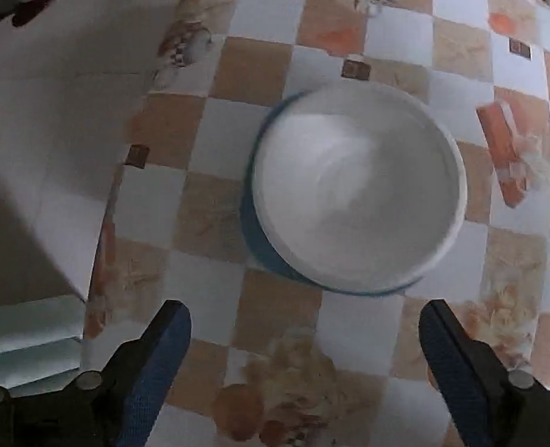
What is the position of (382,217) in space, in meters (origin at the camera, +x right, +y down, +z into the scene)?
(0.076, -0.004, 0.249)

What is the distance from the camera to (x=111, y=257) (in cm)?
29.3

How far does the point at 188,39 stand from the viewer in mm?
309

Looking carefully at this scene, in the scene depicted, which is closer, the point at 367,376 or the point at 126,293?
the point at 367,376

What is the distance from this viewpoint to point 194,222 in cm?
28.8

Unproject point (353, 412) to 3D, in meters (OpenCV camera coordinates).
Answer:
(0.059, 0.150, 0.256)

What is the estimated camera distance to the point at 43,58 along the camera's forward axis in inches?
40.75

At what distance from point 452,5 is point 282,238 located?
292 millimetres

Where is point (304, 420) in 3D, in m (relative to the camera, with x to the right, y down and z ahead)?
(0.021, 0.157, 0.260)

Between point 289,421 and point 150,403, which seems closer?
point 150,403

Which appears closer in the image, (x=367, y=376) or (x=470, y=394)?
(x=470, y=394)

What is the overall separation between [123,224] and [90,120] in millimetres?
839

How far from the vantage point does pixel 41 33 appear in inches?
41.79

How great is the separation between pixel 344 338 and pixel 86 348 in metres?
0.23

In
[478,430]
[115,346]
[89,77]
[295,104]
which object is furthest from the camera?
[89,77]

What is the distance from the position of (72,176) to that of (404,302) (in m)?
0.99

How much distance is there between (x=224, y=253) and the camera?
0.28 meters

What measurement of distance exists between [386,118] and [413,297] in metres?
0.14

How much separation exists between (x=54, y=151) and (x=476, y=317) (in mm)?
1139

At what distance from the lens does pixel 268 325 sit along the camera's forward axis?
0.27 m

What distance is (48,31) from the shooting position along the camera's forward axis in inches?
41.54

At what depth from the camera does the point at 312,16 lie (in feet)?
0.99

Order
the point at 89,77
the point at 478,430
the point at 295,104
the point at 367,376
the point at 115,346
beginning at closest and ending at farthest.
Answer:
the point at 478,430 → the point at 295,104 → the point at 367,376 → the point at 115,346 → the point at 89,77
